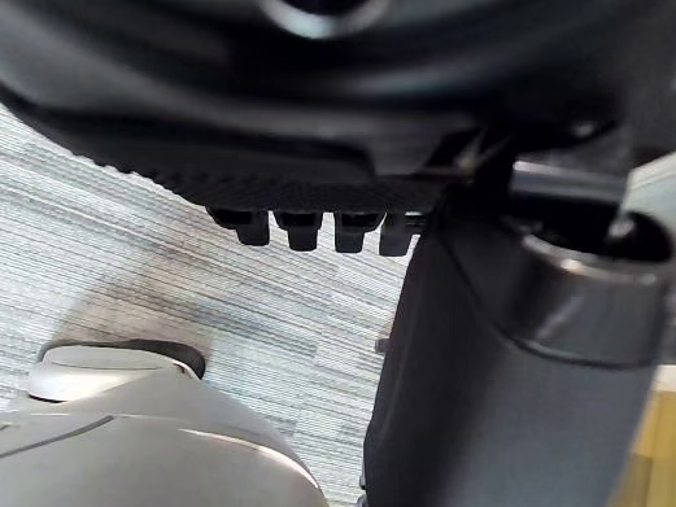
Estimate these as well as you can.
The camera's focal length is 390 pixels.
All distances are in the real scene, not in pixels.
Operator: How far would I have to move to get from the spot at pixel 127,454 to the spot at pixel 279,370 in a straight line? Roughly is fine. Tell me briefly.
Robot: Approximately 47cm.
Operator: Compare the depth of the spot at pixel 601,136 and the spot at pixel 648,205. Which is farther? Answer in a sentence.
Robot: The spot at pixel 648,205 sits farther back.
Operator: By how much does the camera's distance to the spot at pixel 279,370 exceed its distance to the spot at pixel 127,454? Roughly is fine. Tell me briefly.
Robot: Estimated 45cm.
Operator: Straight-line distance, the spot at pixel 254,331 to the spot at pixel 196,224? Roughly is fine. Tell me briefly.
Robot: Roughly 17cm in a straight line.
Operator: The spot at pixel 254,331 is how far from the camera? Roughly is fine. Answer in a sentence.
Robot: That's 54cm.
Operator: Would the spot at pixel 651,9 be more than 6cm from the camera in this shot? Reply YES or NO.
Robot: NO
